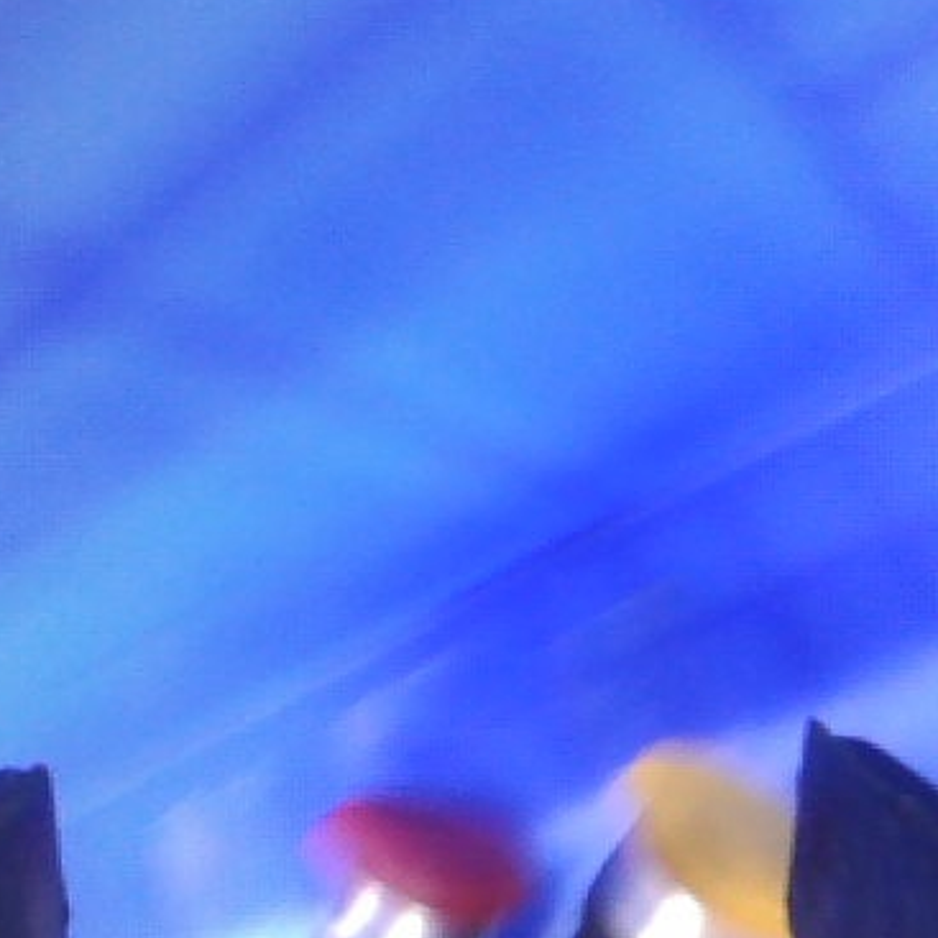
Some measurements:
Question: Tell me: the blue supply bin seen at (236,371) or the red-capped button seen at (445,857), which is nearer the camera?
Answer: Pretty sure it's the blue supply bin.

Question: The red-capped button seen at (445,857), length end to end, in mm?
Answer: Roughly 35 mm.

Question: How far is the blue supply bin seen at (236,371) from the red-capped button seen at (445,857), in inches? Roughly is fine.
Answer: Close to 4 in.

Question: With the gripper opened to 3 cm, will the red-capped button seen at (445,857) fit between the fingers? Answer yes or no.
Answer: yes

